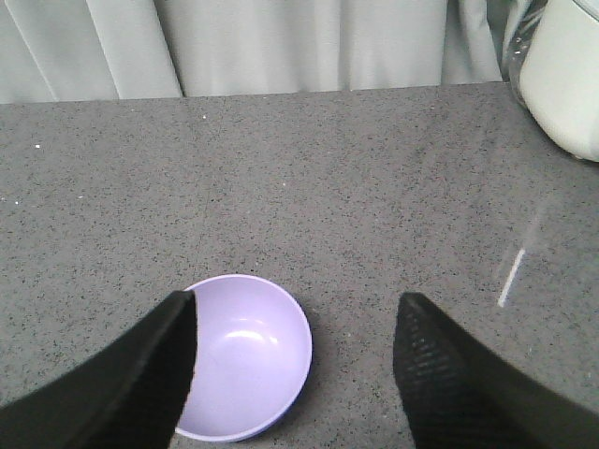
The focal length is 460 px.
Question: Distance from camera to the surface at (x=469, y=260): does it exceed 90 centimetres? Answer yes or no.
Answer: No.

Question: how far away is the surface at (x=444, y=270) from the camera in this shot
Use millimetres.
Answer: 465 millimetres from the camera.

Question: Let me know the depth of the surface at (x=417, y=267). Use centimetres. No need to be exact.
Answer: Estimated at 47 centimetres.

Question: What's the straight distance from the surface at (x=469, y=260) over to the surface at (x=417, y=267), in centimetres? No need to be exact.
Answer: Estimated: 5 centimetres.

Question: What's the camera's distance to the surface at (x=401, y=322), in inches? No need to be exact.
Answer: That's 4 inches.

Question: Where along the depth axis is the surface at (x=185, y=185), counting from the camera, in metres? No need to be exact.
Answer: Roughly 0.56 metres from the viewpoint.

